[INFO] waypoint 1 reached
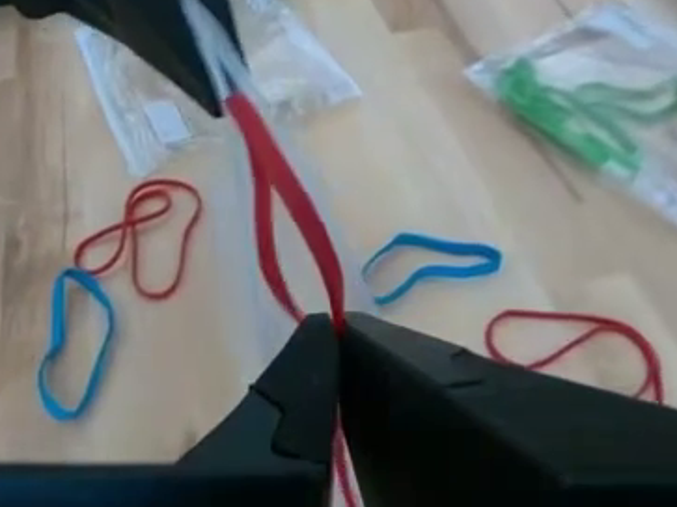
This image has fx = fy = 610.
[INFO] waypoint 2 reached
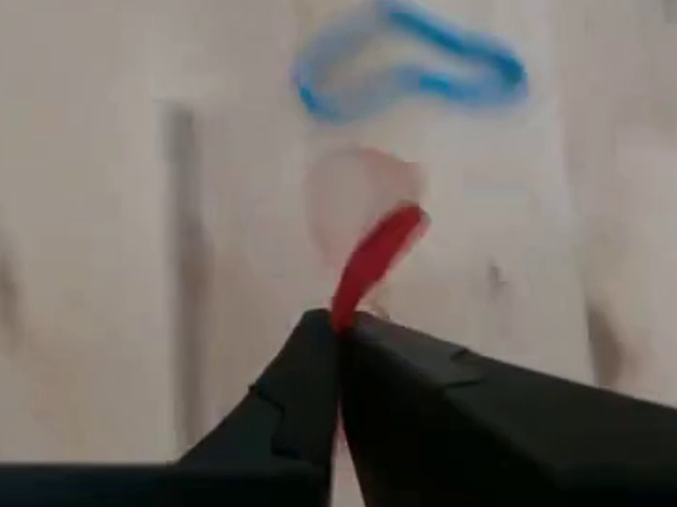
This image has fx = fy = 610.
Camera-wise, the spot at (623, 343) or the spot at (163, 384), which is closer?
the spot at (163, 384)
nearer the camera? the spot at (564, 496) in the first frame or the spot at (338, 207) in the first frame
the spot at (564, 496) in the first frame
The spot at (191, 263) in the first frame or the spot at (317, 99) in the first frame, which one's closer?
the spot at (191, 263) in the first frame
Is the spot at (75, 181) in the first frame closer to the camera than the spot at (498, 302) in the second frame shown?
no
